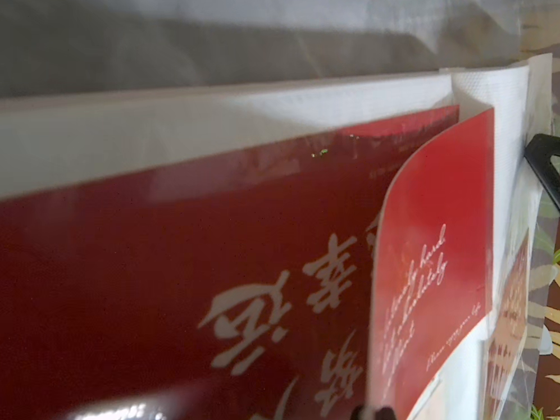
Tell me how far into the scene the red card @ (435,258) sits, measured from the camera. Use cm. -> 12.9
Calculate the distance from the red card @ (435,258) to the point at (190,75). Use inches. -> 3.9
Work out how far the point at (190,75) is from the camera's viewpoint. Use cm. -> 7.6
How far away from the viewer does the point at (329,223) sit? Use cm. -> 9.3
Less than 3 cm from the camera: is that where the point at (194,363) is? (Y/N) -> N
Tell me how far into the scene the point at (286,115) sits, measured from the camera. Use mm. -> 79
